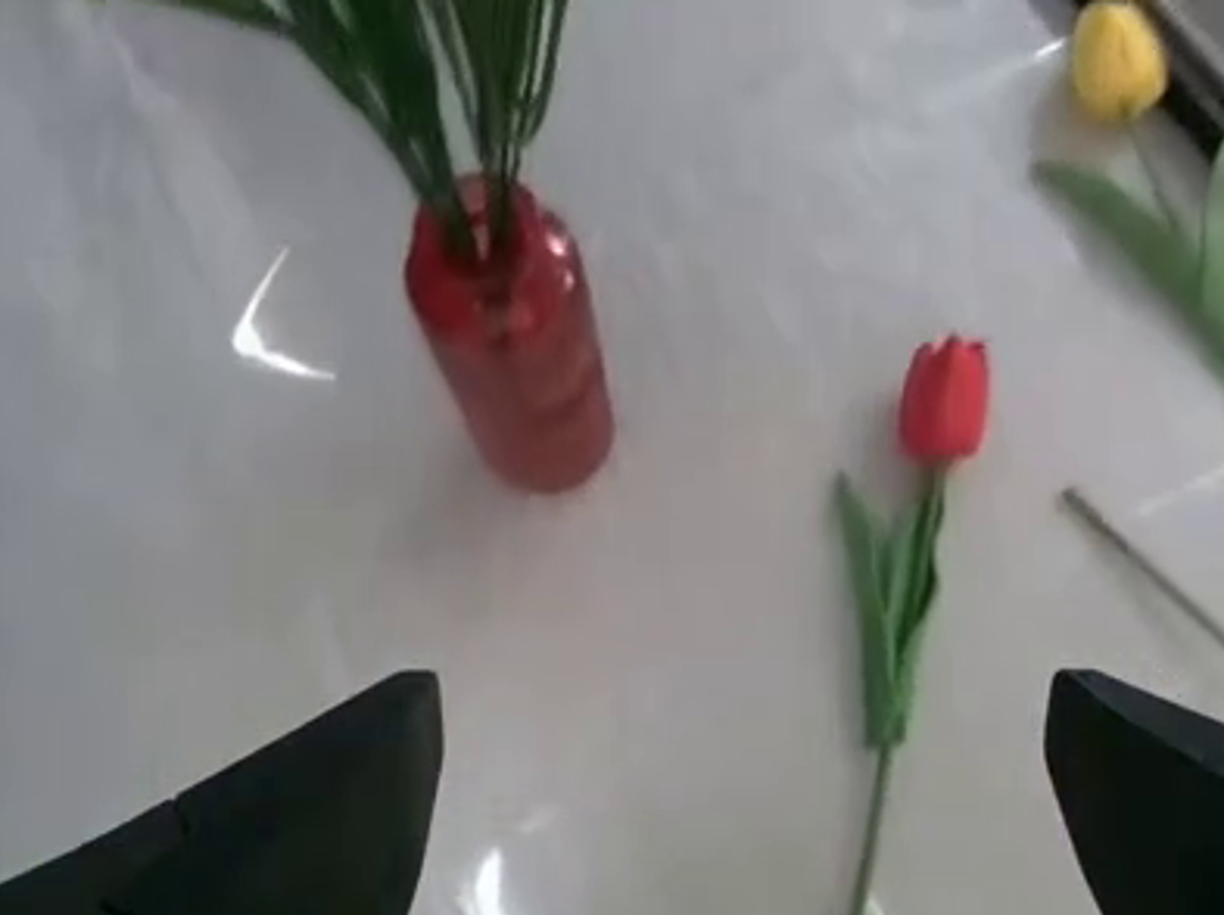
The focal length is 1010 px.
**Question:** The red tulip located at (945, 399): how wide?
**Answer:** The red tulip located at (945, 399): about 3.1 centimeters.

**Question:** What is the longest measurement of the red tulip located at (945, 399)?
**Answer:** It comes to about 4.6 centimeters.

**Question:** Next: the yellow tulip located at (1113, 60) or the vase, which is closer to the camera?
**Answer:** The vase is nearer.

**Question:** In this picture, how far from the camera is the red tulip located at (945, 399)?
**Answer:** Maybe 36.2 centimeters.

